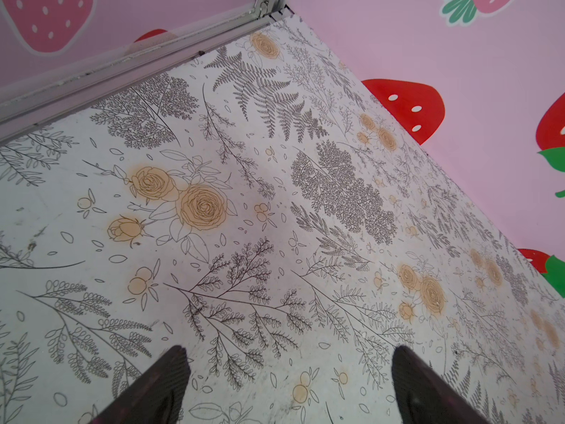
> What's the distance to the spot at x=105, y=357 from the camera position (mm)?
137
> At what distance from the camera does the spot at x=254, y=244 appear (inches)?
8
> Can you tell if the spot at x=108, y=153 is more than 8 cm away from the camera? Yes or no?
yes
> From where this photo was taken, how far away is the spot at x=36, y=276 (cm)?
14
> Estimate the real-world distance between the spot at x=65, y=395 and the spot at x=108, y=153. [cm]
14
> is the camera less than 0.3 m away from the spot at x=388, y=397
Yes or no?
yes
